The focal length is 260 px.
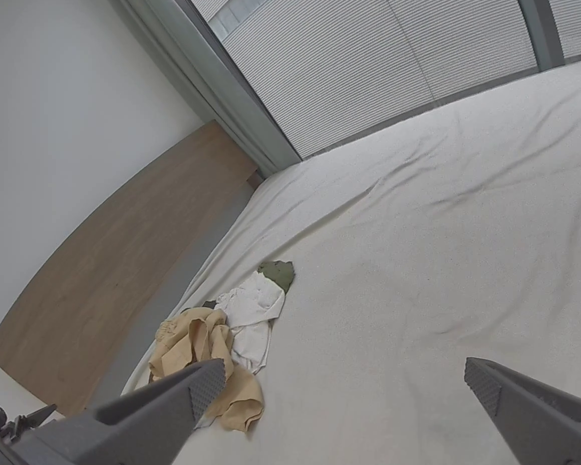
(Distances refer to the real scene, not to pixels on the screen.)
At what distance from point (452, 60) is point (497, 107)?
1.424ft

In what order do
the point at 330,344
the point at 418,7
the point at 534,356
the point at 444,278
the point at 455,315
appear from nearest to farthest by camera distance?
1. the point at 534,356
2. the point at 455,315
3. the point at 444,278
4. the point at 330,344
5. the point at 418,7

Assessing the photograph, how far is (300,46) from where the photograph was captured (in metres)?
1.111

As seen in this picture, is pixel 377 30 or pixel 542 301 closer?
pixel 542 301

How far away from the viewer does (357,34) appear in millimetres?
972

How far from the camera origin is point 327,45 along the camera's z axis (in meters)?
1.061

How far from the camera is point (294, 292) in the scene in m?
0.610

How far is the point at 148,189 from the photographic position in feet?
3.621

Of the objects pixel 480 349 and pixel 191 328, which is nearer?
pixel 480 349

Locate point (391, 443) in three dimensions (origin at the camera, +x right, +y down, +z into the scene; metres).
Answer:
(0.114, 0.267, 0.253)

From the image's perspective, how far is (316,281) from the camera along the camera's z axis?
1.914 ft

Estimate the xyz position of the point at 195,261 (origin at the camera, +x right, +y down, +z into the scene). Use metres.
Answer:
(-0.439, 0.132, 1.188)

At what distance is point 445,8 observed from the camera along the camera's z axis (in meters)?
0.736

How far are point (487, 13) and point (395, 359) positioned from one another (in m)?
1.310

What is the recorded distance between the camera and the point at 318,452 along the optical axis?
303mm

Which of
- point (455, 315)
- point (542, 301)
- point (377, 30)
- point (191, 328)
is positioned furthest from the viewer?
point (377, 30)

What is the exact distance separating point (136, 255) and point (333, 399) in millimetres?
959

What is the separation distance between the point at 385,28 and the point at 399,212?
3.047ft

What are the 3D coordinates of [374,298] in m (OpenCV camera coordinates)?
(0.148, 0.120, 0.441)

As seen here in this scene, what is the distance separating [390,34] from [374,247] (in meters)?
1.008

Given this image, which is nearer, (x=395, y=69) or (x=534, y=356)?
(x=534, y=356)

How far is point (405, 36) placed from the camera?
89.0 cm

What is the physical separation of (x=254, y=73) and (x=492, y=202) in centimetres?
134.2
